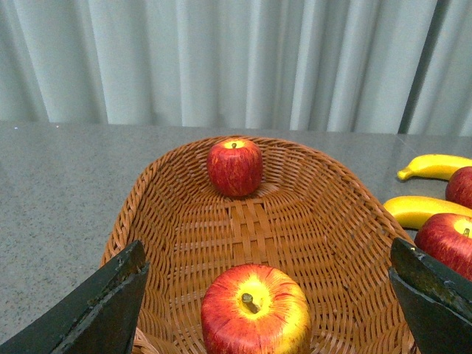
In the image, the sideways direction away from the red apple near (445, 235) for the gripper is left.
If the red apple near (445, 235) were picked up and set down at the wicker basket near (312, 224), it would have traveled across the image to the left.
